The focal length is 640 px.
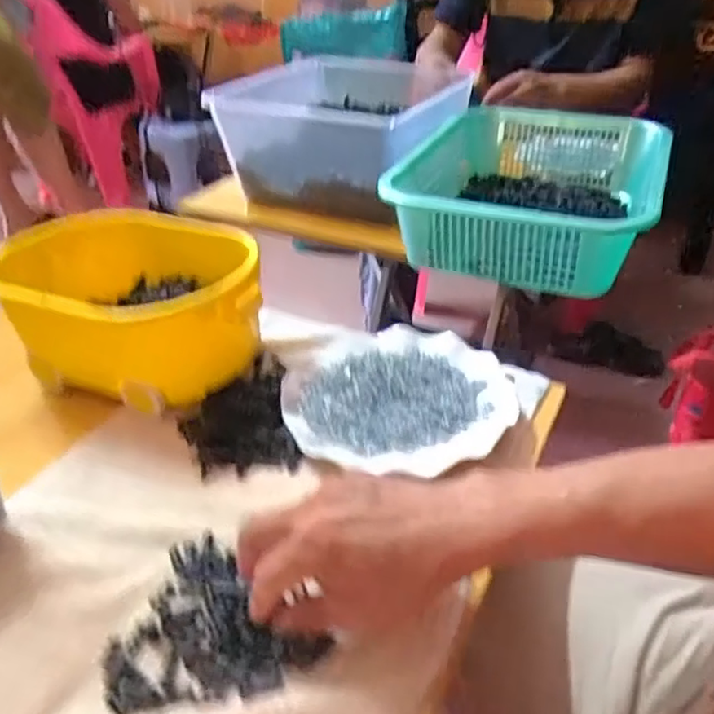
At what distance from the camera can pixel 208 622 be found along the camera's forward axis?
37.4 cm

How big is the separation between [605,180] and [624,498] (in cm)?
71.9

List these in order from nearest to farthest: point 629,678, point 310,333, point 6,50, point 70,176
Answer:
point 629,678, point 310,333, point 6,50, point 70,176

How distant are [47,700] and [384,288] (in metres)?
0.918

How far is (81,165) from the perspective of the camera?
2.193 metres

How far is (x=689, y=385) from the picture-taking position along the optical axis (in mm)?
1092

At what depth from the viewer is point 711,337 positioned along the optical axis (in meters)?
1.096

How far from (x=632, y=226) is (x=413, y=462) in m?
0.336

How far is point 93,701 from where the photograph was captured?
33.9 centimetres

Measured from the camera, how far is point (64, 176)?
218.6cm

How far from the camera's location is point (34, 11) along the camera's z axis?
182.8 cm

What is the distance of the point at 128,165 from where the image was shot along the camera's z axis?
2.230 meters

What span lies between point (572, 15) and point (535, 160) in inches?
20.97

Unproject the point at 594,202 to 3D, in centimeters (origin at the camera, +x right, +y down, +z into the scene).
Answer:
(33.3, -21.4, 88.1)

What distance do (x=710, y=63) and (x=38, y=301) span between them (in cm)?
174.4

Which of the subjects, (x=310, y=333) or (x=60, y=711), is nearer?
(x=60, y=711)

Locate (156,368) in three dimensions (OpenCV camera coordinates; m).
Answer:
(-0.156, 0.010, 0.511)

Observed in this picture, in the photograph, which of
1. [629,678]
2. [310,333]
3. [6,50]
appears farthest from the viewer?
[6,50]

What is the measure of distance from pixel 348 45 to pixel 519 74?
0.716m

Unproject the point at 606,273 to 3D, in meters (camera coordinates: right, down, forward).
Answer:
(0.265, -0.087, 0.661)

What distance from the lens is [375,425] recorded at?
495 mm

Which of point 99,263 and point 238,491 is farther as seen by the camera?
point 99,263

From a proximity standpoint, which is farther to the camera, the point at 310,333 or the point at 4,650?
the point at 310,333
